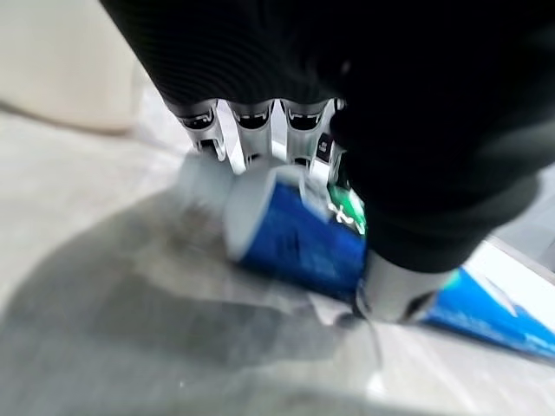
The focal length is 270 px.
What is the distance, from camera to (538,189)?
0.061 meters

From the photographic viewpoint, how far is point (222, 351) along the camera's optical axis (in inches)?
4.22

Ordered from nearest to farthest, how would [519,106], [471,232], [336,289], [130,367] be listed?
[519,106] → [471,232] → [130,367] → [336,289]

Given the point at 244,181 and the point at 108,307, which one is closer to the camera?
the point at 108,307

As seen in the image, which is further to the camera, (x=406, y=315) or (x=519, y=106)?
(x=406, y=315)

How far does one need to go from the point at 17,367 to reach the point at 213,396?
0.059 meters

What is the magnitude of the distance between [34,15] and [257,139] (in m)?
0.157

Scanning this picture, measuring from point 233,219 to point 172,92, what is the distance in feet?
0.207

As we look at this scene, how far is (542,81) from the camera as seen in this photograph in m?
0.042

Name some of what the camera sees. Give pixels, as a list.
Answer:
- tube (295,239)

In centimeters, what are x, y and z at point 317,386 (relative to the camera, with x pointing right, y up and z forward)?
(1.5, -6.6, 11.1)

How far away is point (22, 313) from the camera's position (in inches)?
3.53

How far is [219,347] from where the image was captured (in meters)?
0.108

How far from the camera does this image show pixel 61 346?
9.6 centimetres

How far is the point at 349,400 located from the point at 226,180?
118 mm

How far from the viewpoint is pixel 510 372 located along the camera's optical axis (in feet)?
0.518

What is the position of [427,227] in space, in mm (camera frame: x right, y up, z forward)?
(34, -1, 63)

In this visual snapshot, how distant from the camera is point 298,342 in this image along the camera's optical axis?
0.122 metres
